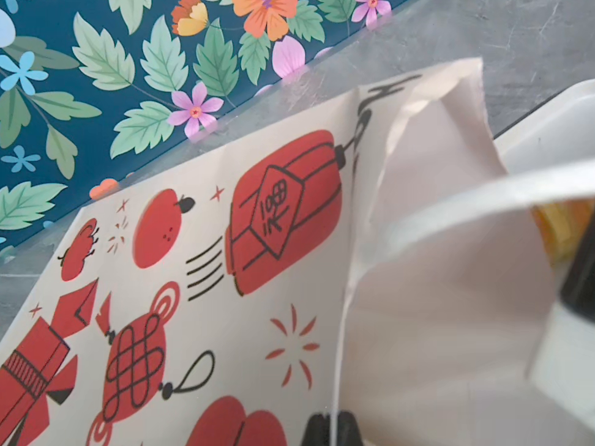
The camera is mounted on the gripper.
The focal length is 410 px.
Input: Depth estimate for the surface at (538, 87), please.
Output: Its depth is about 339 millimeters.
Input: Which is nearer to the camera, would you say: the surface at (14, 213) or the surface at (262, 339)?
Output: Closer: the surface at (262, 339)
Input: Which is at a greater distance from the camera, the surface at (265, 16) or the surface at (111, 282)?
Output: I think the surface at (265, 16).
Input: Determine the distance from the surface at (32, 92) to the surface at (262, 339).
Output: 378 millimeters or so.
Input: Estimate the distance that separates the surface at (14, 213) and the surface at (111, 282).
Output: Close to 303 millimeters.
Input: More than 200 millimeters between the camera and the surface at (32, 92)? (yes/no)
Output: Yes
